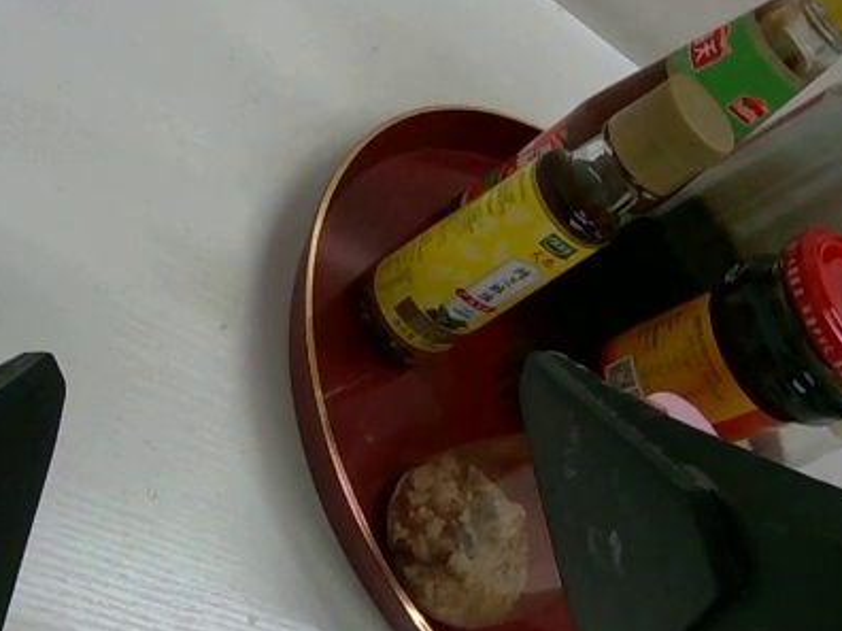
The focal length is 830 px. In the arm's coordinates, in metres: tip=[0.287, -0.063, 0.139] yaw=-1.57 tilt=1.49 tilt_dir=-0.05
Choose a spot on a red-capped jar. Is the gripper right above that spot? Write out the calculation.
Red-capped jar: pixel (800, 340)
Where the gripper would land: (48, 543)
Gap right in the image ~ 0.204 m
Gap up in the image ~ 0.070 m
Image right, in the arm's axes = (cos(yaw), sin(yaw)) = (cos(-1.57), sin(-1.57)) = (0.001, -1.000)
Image up, in the arm's axes = (-sin(yaw), cos(yaw)) = (1.000, 0.001)
Move = gap right * image right + gap up * image up = 0.204 * (0.001, -1.000) + 0.070 * (1.000, 0.001) = (0.070, -0.204) m
Goal = tip + move = (0.287, -0.063) + (0.070, -0.204) = (0.357, -0.267) m
Length of the move = sqrt(0.070**2 + (-0.204)**2) = 0.216 m
Lined up (within 0.02 m)? 0.216 >= 0.02, so no
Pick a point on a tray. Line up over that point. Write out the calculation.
Tray: pixel (368, 415)
Where the gripper would land: (48, 543)
Gap right in the image ~ 0.111 m
Gap up in the image ~ 0.065 m
Image right, in the arm's axes = (cos(yaw), sin(yaw)) = (cos(-1.57), sin(-1.57)) = (0.001, -1.000)
Image up, in the arm's axes = (-sin(yaw), cos(yaw)) = (1.000, 0.001)
Move = gap right * image right + gap up * image up = 0.111 * (0.001, -1.000) + 0.065 * (1.000, 0.001) = (0.065, -0.111) m
Goal = tip + move = (0.287, -0.063) + (0.065, -0.111) = (0.352, -0.174) m
Length of the move = sqrt(0.065**2 + (-0.111)**2) = 0.129 m
Lined up before the move (within 0.02 m)? 0.129 >= 0.02, so no
